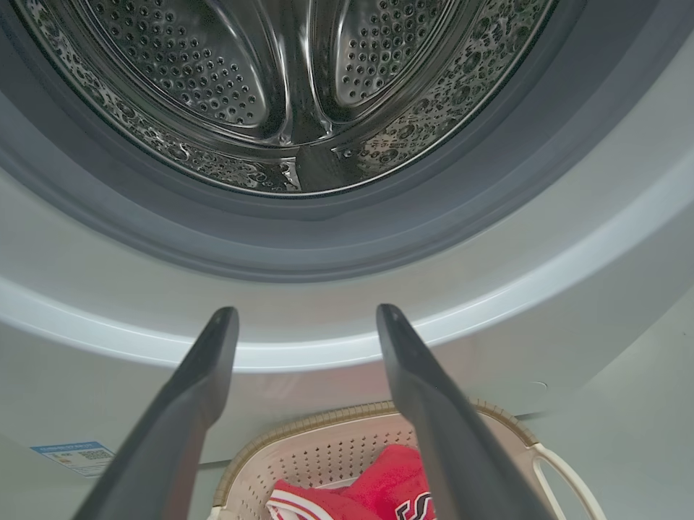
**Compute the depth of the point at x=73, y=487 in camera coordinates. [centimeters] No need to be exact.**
35

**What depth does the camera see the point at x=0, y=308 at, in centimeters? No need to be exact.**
17

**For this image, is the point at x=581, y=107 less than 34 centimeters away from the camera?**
Yes

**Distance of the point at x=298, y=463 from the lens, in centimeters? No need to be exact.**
33

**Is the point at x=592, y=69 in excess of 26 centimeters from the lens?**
No

